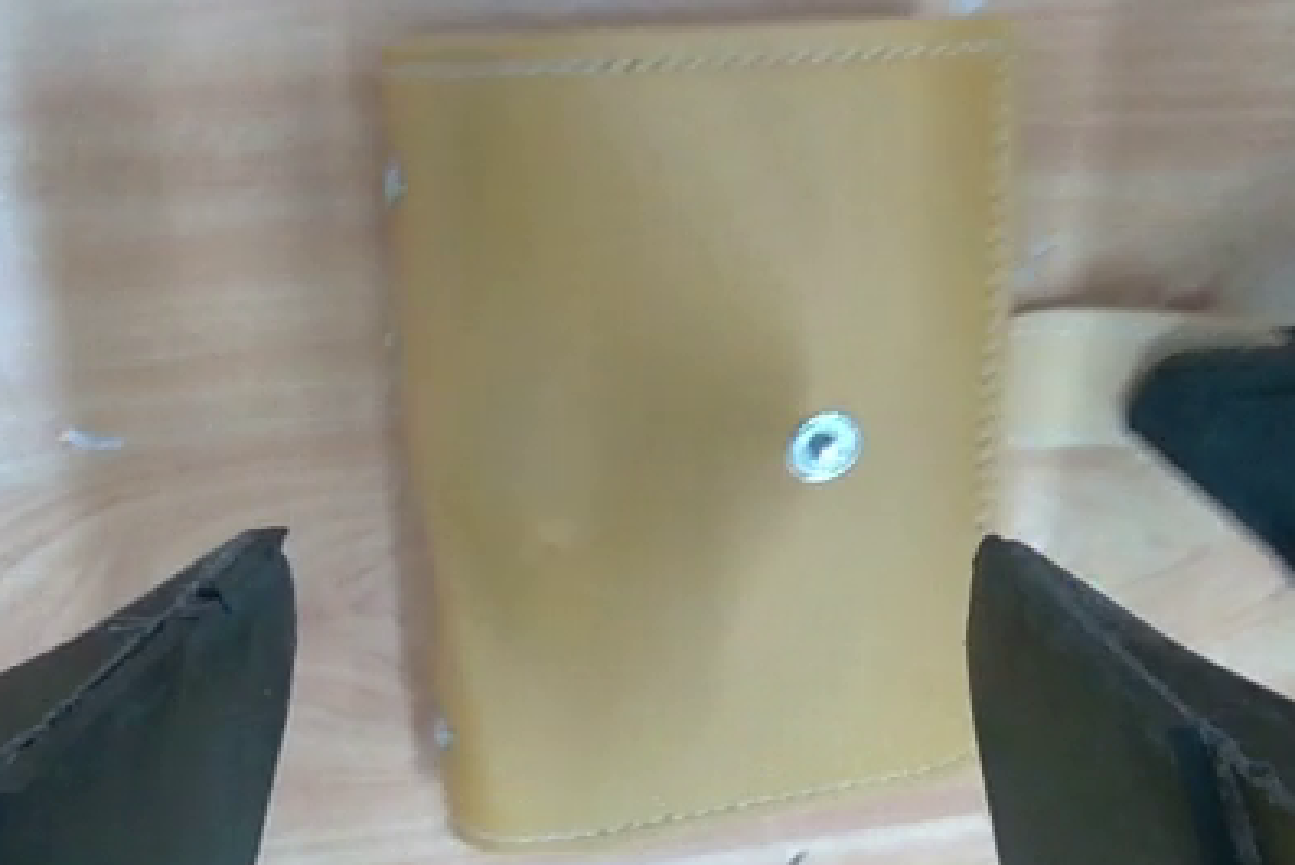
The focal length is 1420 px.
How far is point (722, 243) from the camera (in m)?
0.169
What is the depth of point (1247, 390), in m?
0.188
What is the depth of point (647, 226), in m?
0.167
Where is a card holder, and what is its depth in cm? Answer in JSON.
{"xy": [699, 220], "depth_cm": 16.8}
